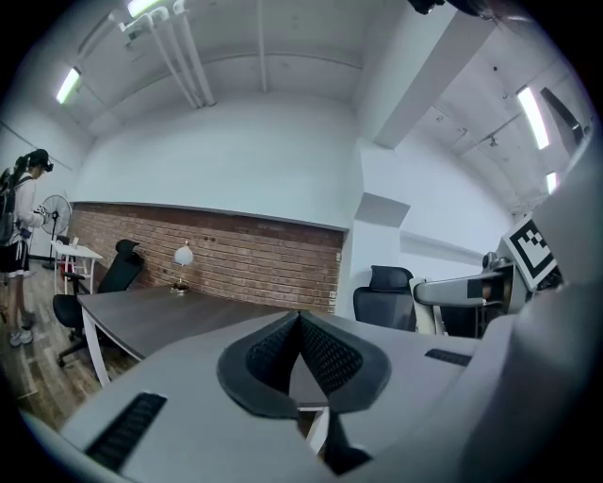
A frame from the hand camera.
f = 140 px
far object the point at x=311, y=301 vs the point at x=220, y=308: The point at x=311, y=301.
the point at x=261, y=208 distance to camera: 102.5 centimetres.
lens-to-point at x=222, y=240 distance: 110.7 centimetres.
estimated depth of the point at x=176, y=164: 103.2 centimetres.
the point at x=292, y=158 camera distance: 111.1 centimetres.
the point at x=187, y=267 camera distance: 104.7 centimetres.
